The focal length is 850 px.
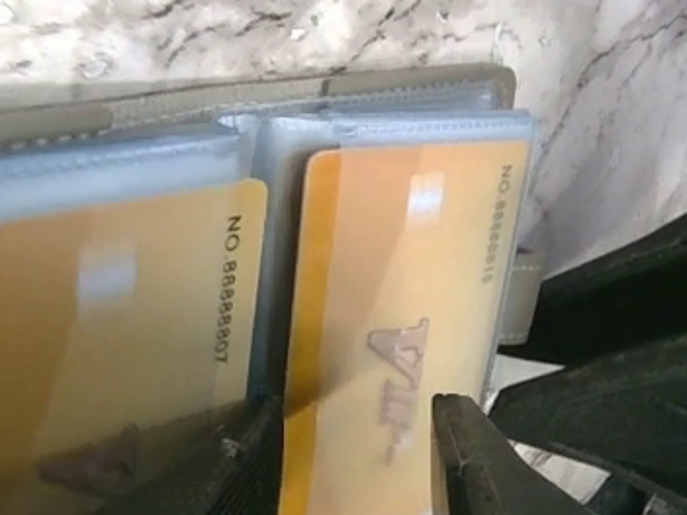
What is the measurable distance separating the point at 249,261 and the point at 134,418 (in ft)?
0.09

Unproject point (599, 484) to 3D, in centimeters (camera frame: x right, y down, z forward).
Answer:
(10.8, 9.6, 34.7)

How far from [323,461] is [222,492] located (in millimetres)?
64

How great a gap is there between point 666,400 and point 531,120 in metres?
0.07

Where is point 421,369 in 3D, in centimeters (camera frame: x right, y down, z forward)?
(1.6, 2.3, 17.3)

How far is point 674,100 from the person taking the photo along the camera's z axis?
0.868ft

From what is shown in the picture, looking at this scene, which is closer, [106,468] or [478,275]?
[106,468]

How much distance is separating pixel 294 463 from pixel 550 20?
11.5cm

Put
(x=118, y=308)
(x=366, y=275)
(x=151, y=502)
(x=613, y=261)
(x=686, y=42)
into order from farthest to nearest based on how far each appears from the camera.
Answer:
(x=686, y=42) > (x=613, y=261) > (x=366, y=275) > (x=118, y=308) > (x=151, y=502)

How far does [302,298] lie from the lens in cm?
14.4

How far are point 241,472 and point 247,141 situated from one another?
1.86 inches

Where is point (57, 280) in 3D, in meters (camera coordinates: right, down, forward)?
(-0.036, 0.003, 0.109)

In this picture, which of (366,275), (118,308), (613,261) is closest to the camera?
(118,308)

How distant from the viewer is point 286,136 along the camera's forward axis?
0.438ft

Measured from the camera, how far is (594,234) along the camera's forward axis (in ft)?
0.83

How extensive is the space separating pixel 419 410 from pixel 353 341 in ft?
0.10

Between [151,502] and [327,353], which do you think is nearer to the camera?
[151,502]

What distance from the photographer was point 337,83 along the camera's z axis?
0.15 meters

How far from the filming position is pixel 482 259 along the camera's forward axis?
173 mm

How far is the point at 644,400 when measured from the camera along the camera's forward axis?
0.572 feet

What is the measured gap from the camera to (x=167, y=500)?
9.4 cm

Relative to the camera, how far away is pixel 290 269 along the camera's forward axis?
0.466ft
